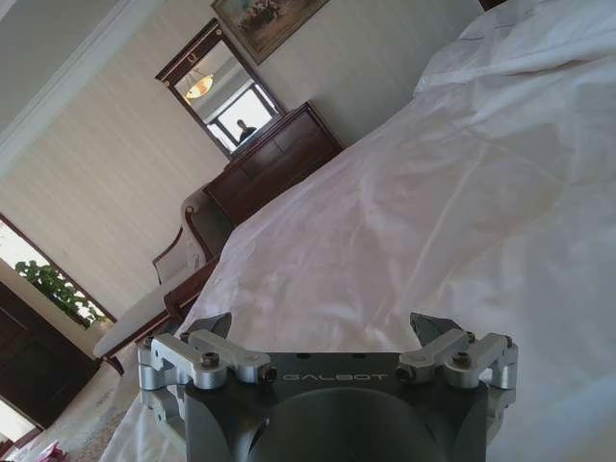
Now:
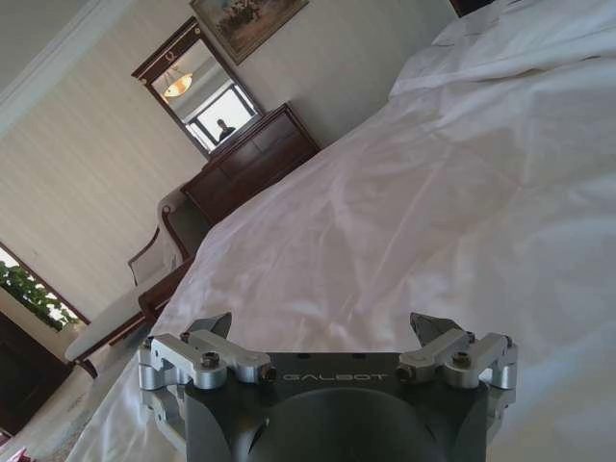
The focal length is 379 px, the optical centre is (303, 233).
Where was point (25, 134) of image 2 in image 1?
[54, 137]
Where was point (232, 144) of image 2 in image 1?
[253, 145]
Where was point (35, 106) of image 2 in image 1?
[63, 110]
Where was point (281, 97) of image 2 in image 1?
[302, 96]
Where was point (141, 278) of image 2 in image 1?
[166, 277]
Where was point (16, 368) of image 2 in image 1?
[48, 363]
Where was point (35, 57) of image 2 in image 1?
[63, 63]
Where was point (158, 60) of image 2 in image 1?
[180, 62]
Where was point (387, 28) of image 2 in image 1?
[409, 23]
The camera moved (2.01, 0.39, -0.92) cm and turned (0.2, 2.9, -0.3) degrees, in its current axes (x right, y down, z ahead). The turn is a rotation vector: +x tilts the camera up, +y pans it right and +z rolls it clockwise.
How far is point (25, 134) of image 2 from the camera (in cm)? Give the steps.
Same point in image 1: (54, 137)
Lens distortion: small
Without the rotation = (54, 137) rotated by (-0.2, -2.9, 0.3) degrees = (26, 134)
Shift in x = 26 - 25 = 1 px, too small to triangulate
Estimated depth ~ 354.8 cm
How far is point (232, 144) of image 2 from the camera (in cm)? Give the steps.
Same point in image 1: (253, 145)
Lens distortion: small
Without the rotation = (253, 145) rotated by (-0.2, -2.9, 0.3) degrees = (234, 145)
Shift in x = 234 - 232 = 2 px, too small to triangulate
Estimated depth ~ 311.2 cm
